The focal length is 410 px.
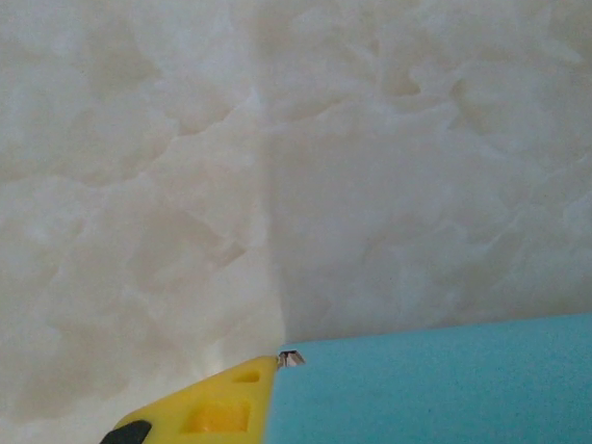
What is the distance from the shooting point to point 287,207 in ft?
0.460

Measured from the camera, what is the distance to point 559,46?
16.3cm

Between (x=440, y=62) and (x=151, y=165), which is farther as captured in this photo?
(x=440, y=62)

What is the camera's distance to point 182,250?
0.133 meters

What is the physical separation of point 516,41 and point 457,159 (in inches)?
2.13

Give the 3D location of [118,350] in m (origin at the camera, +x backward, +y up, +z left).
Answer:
(-0.127, -0.041, 0.057)

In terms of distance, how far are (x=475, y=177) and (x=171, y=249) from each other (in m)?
0.112

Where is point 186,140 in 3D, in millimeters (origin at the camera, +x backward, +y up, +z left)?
(-136, 27, 37)

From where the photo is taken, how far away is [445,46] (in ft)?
0.508

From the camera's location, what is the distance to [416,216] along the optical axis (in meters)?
0.147

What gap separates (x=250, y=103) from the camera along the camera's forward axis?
0.141 m

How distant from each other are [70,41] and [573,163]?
0.614ft

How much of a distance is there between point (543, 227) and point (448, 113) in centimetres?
5.6

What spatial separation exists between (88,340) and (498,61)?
17.6cm

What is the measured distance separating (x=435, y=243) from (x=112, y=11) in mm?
137

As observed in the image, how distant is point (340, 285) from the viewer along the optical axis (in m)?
0.141

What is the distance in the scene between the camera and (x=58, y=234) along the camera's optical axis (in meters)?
0.127

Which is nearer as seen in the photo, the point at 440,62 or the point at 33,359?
the point at 33,359

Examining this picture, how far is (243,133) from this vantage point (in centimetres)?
14.0

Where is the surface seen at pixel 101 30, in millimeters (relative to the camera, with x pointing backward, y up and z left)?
(-135, 64, 65)
